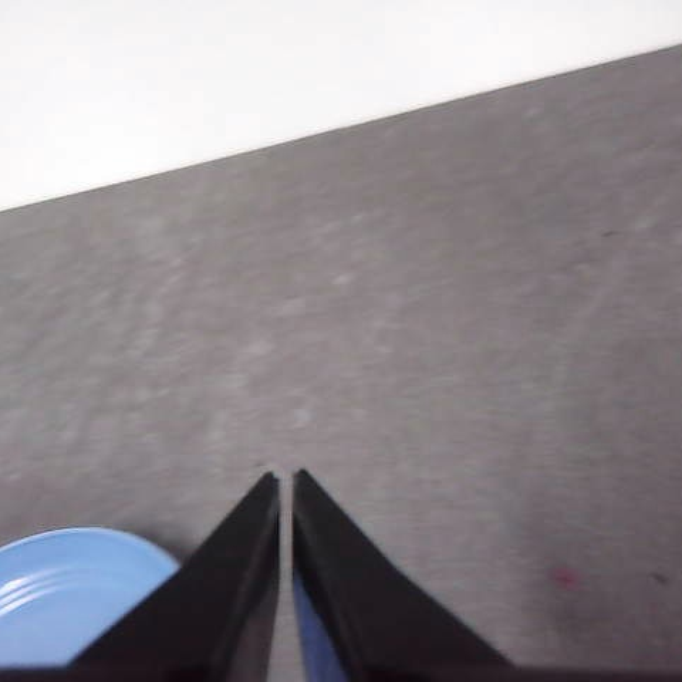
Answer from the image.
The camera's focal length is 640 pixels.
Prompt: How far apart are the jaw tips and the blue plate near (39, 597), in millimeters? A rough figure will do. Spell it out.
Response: two hundred seventy-three millimetres

